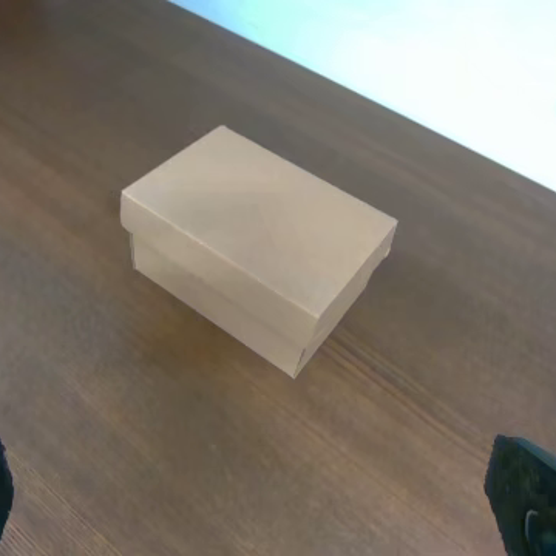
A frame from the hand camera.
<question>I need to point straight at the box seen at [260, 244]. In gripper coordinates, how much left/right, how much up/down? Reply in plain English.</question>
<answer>In the end effector's frame, pointing the fingers straight at the box seen at [260, 244] calls for a shift of 3 mm to the right and 72 mm down.</answer>
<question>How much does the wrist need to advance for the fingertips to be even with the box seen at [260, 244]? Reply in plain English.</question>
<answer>The fingertips would draw even with the box seen at [260, 244] after a forward move of 302 mm.</answer>
